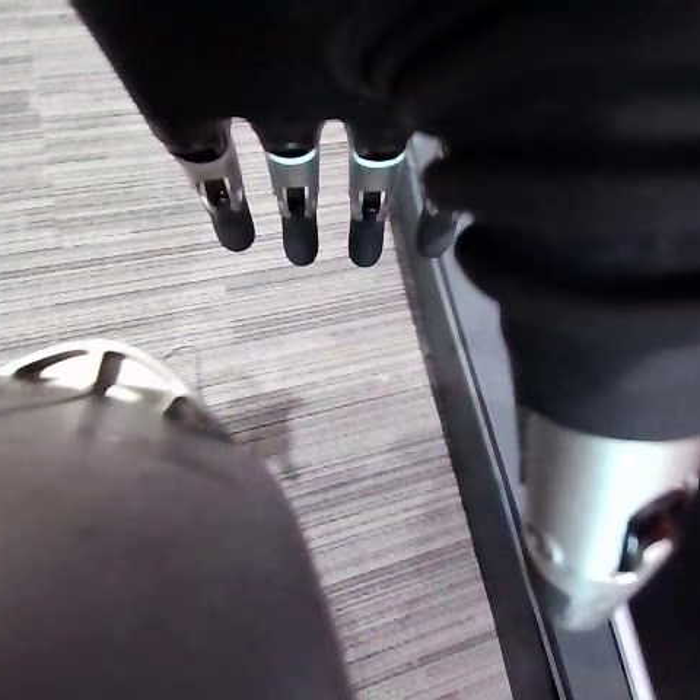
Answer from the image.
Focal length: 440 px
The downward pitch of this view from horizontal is 75 degrees.
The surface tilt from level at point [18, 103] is 0 degrees.
